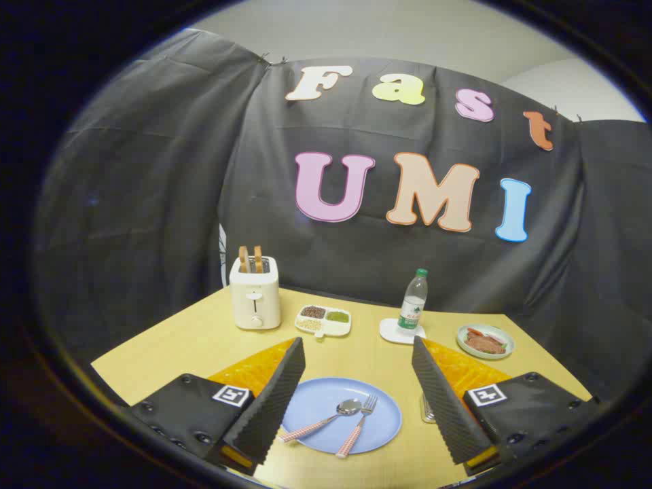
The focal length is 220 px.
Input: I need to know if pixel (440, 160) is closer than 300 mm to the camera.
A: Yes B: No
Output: B: No
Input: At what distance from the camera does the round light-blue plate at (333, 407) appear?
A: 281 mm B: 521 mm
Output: A: 281 mm
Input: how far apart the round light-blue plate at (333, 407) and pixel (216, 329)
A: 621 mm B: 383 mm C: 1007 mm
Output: B: 383 mm
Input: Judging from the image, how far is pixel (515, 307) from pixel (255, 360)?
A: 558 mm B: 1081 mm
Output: B: 1081 mm
